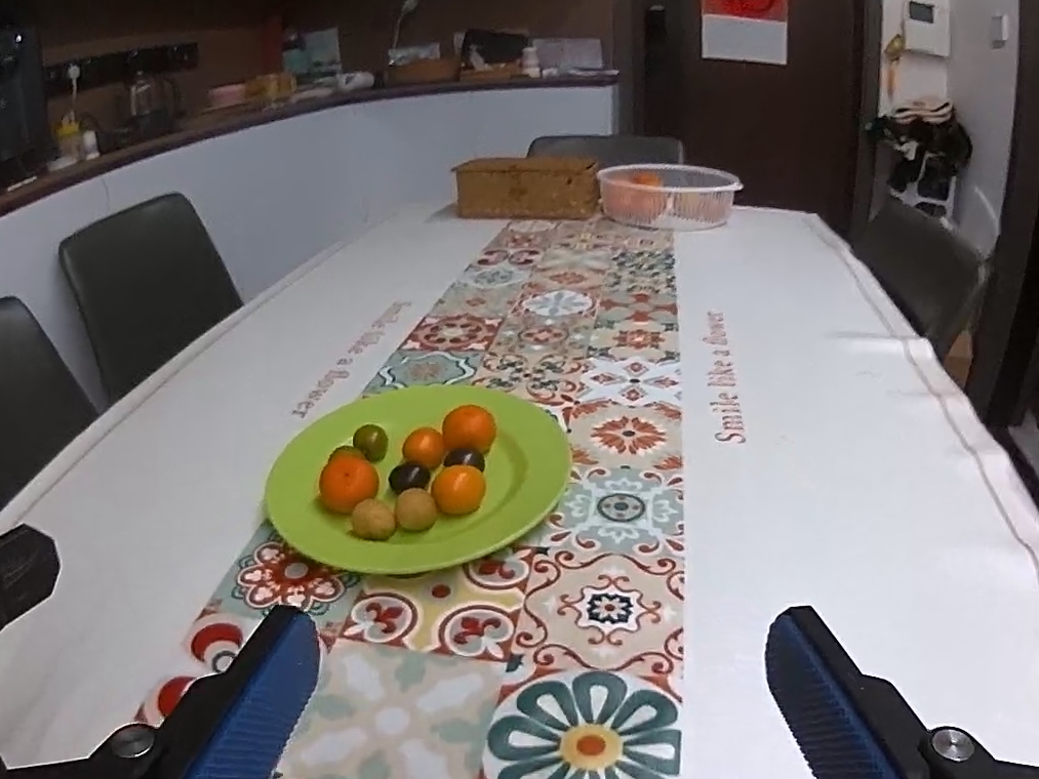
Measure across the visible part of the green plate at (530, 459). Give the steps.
Physical size ~ 21.9 cm
Opposite edges: (264, 505), (570, 454)
Size in the image = sqrt((570 - 264)**2 + (505 - 454)**2) = 310 px
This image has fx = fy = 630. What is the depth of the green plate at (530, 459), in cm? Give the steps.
Distance = focal length * physical size / size in the image = 630 * 21.9 / 310 = 44.5 cm
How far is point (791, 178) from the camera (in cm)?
225.7
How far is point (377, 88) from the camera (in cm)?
205.6
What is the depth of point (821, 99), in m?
2.06
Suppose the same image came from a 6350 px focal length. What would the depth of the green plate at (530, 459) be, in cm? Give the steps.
Distance = focal length * physical size / size in the image = 6350 * 21.9 / 310 = 448.6 cm
